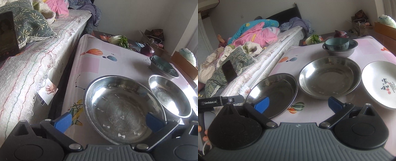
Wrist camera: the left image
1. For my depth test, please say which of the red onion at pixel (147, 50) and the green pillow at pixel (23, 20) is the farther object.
The red onion
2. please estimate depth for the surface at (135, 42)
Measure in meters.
1.00m
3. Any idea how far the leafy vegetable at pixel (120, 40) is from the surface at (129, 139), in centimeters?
62cm
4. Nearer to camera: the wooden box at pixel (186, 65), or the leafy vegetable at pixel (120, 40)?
The leafy vegetable
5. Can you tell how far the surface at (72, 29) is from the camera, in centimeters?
55cm
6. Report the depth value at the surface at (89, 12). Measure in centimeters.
126cm
